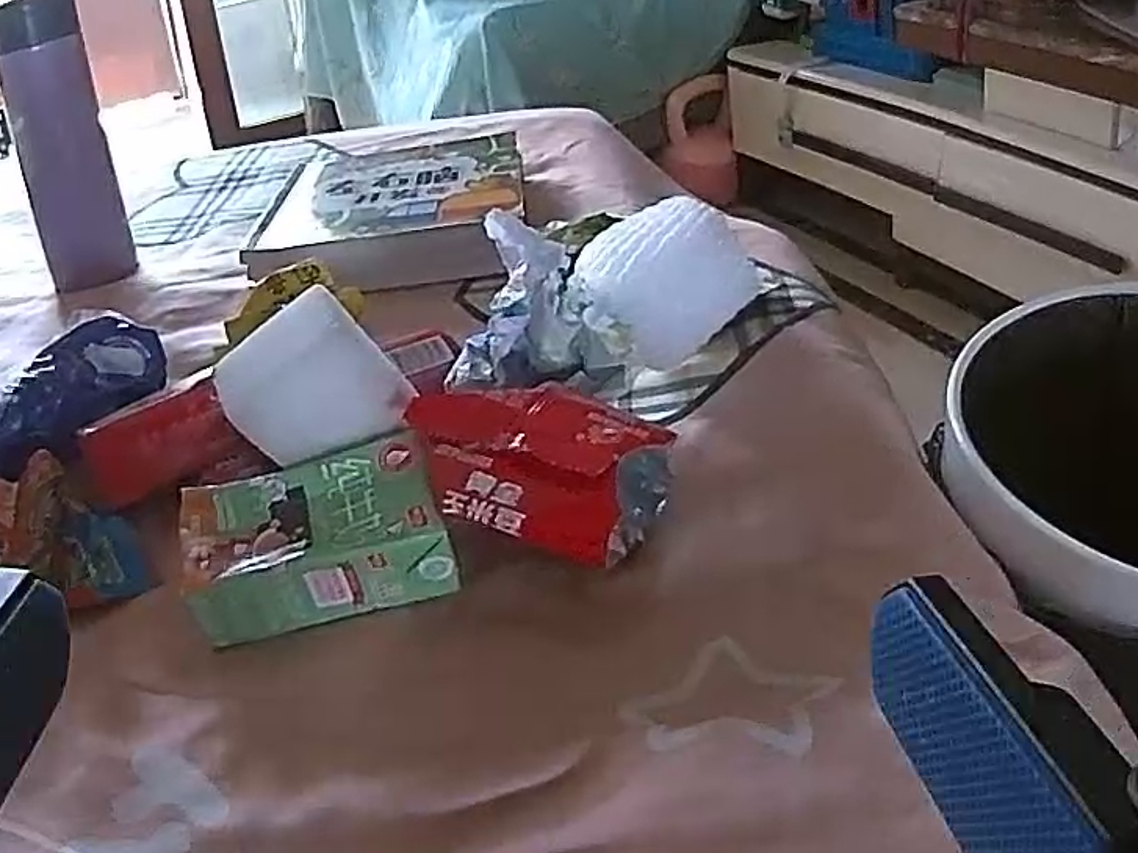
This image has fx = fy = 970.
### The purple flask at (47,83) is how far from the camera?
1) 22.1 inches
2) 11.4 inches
1

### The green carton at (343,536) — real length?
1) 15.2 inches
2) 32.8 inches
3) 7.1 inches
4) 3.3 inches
4

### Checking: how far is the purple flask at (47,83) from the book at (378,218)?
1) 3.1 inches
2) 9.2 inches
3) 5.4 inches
2

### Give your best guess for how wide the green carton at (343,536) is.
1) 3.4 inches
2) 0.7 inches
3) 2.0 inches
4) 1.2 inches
3

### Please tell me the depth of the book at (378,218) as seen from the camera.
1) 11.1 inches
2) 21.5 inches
2

